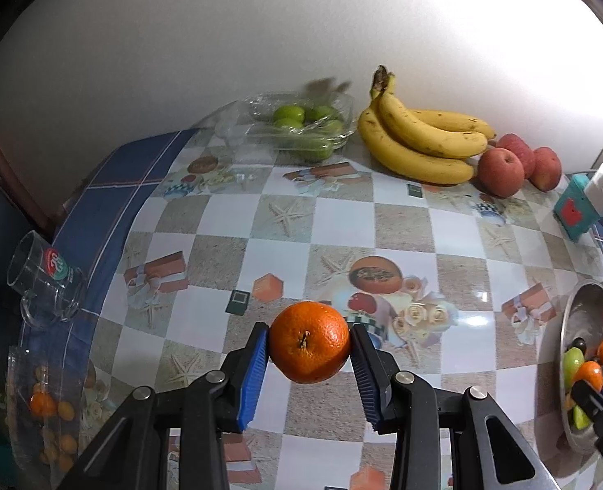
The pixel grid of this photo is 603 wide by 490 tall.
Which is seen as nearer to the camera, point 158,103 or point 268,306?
point 268,306

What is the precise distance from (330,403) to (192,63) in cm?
52.4

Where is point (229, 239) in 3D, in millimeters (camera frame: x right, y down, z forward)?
(-78, -6, 269)

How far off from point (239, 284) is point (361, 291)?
118mm

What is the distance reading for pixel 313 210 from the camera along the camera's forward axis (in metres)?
0.281

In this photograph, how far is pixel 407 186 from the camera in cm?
29.3

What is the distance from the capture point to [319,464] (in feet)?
0.477

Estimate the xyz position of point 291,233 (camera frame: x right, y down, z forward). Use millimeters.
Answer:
(-11, -13, 267)

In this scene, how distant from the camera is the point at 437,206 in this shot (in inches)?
10.70

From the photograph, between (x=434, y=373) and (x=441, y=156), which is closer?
(x=434, y=373)

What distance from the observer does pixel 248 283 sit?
0.790ft

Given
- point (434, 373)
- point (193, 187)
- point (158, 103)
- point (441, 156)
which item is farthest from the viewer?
point (158, 103)

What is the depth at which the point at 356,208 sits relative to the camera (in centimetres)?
27.8

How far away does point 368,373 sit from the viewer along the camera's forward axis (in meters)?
0.075

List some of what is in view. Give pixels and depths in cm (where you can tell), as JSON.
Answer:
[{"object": "checkered tablecloth", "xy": [261, 253], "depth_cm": 25.7}, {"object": "orange tangerine", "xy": [309, 342], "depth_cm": 9.9}, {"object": "bowl", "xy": [582, 302]}, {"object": "glass mug", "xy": [43, 277]}]

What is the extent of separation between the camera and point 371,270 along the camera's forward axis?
0.777 feet

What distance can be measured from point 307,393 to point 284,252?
0.137m

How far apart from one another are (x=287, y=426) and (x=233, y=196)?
0.258 metres
